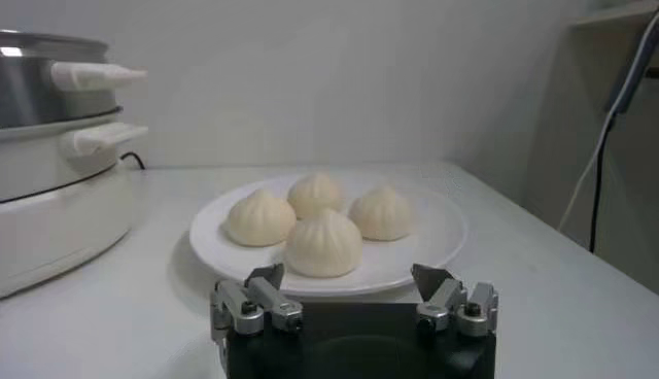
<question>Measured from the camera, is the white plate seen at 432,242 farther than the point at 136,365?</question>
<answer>Yes</answer>
